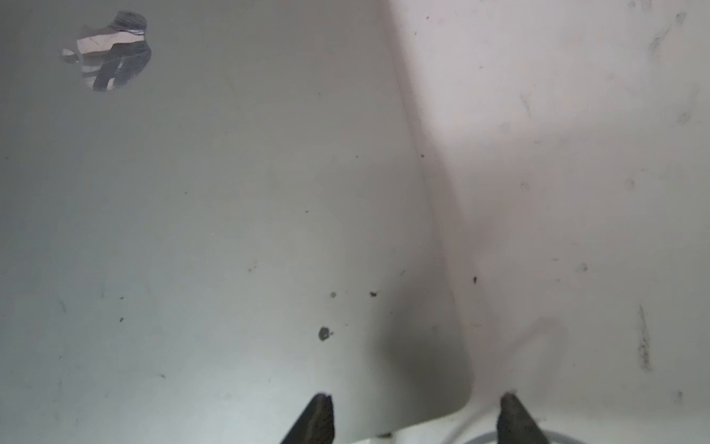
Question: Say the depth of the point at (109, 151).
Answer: 15.1 centimeters

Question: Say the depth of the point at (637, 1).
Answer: 13.5 centimeters

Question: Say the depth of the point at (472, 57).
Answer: 14.3 centimeters

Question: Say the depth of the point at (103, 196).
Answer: 14.9 centimeters

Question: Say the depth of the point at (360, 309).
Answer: 12.7 centimeters

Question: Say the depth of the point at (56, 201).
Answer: 15.2 centimeters

